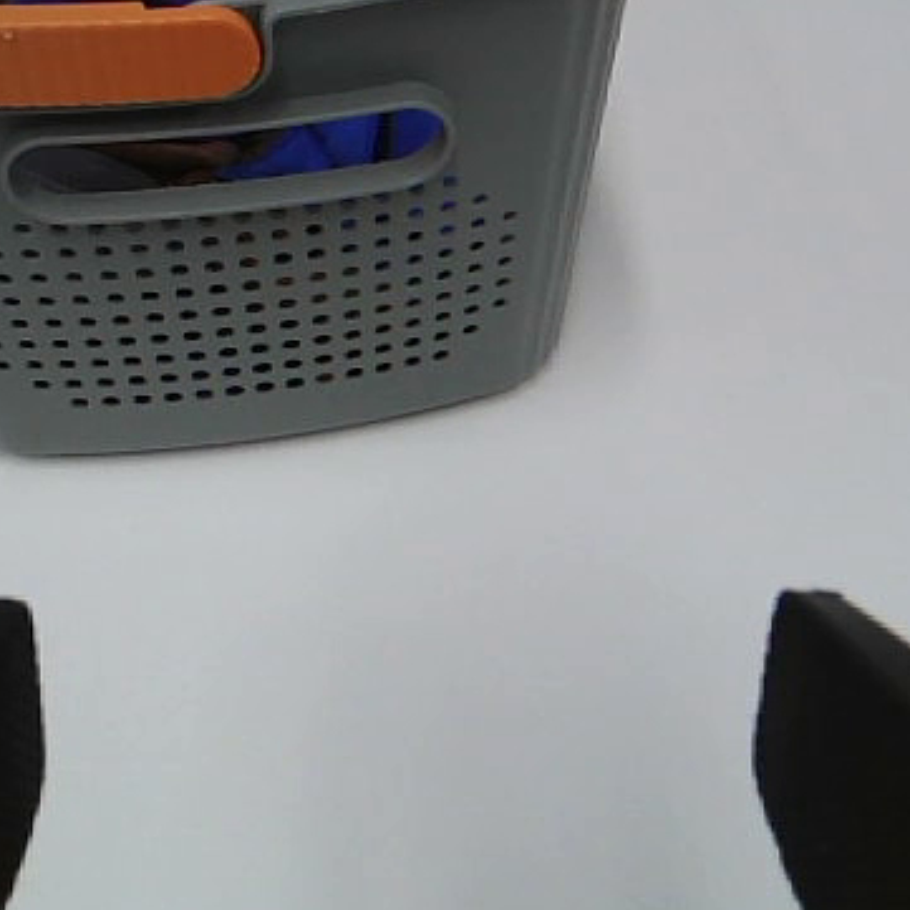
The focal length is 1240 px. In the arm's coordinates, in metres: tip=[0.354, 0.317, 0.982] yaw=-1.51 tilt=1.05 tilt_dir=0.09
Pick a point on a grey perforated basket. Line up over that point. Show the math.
Grey perforated basket: at (255, 291)
Where the gripper would land: below the picture
Offset right in the picture ~ -0.047 m
Offset up in the picture ~ 0.206 m
Picture right, in the arm's axes = (cos(yaw), sin(yaw)) = (cos(-1.51), sin(-1.51)) = (0.061, -0.998)
Picture up, in the arm's axes = (-sin(yaw), cos(yaw)) = (0.998, 0.061)
Move = offset right * picture right + offset up * picture up = -0.047 * (0.061, -0.998) + 0.206 * (0.998, 0.061) = (0.203, 0.059) m
Goal = tip + move = (0.354, 0.317) + (0.203, 0.059) = (0.557, 0.376) m
Distance to move = sqrt(0.203**2 + 0.059**2) = 0.211 m
Lined up already (within 0.02 m)? 0.211 >= 0.02, so no
